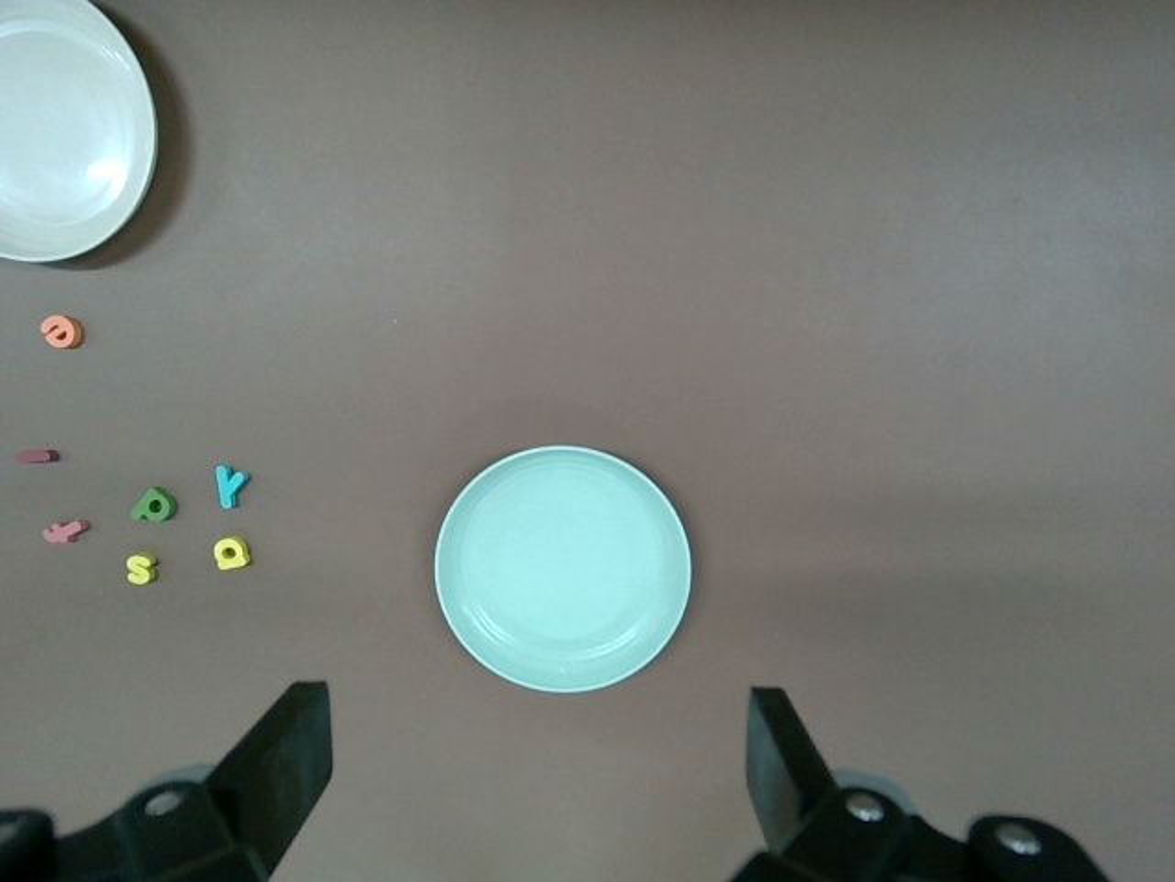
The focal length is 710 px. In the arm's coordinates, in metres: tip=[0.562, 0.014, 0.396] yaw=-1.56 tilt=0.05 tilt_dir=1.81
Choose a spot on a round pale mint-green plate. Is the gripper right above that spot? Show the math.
Round pale mint-green plate: at (564, 568)
Spot straight below the gripper: (598, 459)
Gap right in the image ≈ -0.028 m
Gap up in the image ≈ -0.091 m
Image right, in the arm's axes = (cos(yaw), sin(yaw)) = (cos(-1.56), sin(-1.56)) = (0.011, -1.000)
Image up, in the arm's axes = (-sin(yaw), cos(yaw)) = (1.000, 0.011)
Move = gap right * image right + gap up * image up = -0.028 * (0.011, -1.000) + (-0.091) * (1.000, 0.011) = (-0.091, 0.027) m
Target = tip + move = (0.562, 0.014) + (-0.091, 0.027) = (0.471, 0.041) m
Length of the move = sqrt((-0.091)^2 + 0.027^2) = 0.095 m
Lined up (within 0.02 m)? 0.095 >= 0.02, so no
